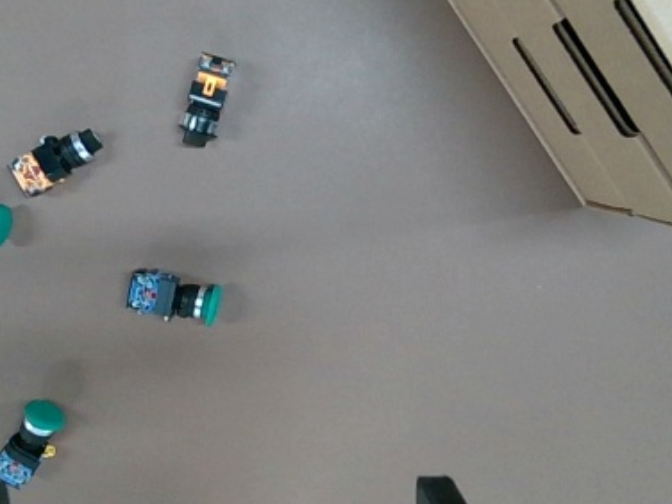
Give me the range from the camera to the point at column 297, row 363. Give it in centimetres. 64.2 centimetres
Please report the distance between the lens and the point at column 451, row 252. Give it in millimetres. 637 millimetres
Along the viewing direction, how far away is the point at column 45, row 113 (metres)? 0.580 metres
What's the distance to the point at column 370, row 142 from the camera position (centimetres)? 61.3 centimetres
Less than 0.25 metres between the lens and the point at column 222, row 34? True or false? false
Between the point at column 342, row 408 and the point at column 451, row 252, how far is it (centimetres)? 17.6 centimetres
